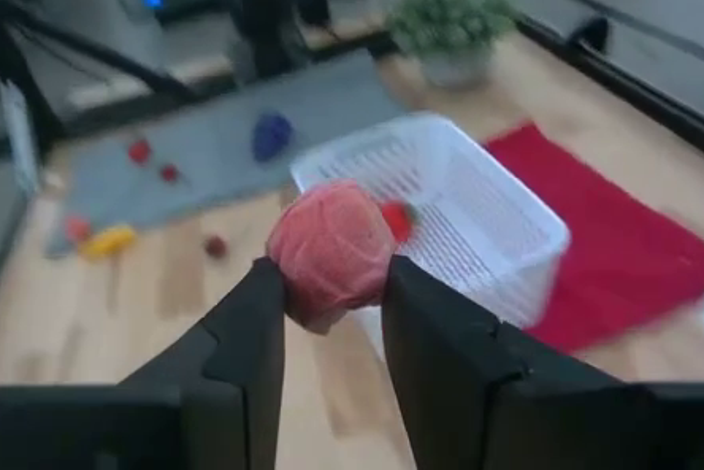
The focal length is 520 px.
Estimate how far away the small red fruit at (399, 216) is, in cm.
46.9
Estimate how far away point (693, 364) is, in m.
0.337
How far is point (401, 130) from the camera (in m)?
0.476
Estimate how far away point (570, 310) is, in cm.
38.2
